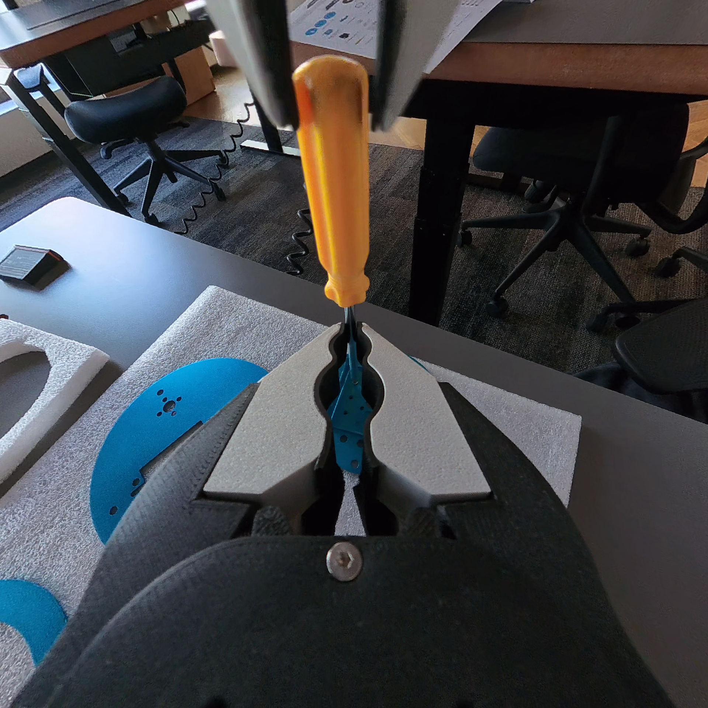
More than 1300mm between the camera and the spot at pixel <579, 218>? Answer yes or no. no
Estimate depth: the spot at pixel <305, 167>. I'd say 78mm.
How far away does the spot at pixel <263, 242> sit from the point where this was shot? Approximately 1426mm.
How much larger is the depth of the spot at pixel <549, 75> than that of the spot at pixel <690, 468>? 154mm behind.
